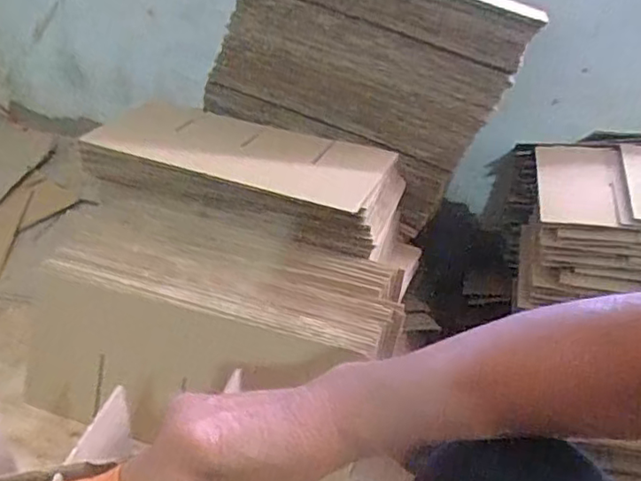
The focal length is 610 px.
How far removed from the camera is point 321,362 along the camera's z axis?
1.682ft

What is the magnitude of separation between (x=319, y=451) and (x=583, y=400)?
0.136m

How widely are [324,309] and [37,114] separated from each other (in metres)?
0.693

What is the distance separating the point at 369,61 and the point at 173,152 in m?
0.240

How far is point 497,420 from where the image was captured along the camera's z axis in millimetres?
319

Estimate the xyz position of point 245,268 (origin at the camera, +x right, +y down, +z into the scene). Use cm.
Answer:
(-7.1, 2.6, 58.2)

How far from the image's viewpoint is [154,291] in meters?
0.547

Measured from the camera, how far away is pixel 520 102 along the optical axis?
79.9 cm

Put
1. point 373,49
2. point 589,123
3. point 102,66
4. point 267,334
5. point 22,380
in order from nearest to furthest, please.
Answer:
point 267,334, point 22,380, point 373,49, point 589,123, point 102,66

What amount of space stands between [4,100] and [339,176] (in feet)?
2.163

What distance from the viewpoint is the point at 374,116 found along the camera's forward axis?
70.7 cm

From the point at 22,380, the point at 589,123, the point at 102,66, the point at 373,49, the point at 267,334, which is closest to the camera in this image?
the point at 267,334

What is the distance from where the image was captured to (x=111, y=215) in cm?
63.5

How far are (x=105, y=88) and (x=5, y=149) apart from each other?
0.171 m

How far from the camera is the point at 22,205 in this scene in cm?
82.1

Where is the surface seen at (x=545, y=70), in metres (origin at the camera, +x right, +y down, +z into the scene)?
(0.286, -0.216, 0.776)

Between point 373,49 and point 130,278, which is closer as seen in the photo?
point 130,278

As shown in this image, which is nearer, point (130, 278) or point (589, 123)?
point (130, 278)

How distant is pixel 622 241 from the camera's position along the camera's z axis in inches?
23.81

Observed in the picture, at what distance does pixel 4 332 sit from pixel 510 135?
0.672 m

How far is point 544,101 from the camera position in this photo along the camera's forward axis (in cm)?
80.1

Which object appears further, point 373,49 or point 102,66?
point 102,66

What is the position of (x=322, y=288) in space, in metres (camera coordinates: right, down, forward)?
(0.002, 0.044, 0.560)
